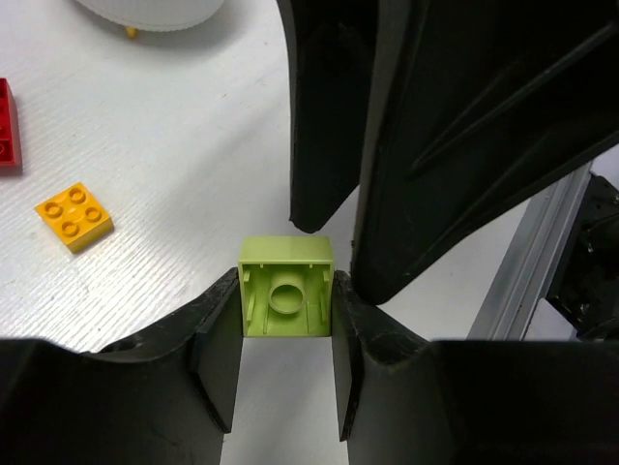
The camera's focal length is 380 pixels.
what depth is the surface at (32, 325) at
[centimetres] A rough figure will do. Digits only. 23
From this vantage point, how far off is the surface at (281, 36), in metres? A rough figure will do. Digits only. 0.37
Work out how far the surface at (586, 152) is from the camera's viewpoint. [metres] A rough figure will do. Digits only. 0.09
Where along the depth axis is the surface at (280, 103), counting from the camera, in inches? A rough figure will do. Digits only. 14
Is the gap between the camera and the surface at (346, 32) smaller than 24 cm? yes
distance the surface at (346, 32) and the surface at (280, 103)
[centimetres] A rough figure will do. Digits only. 22
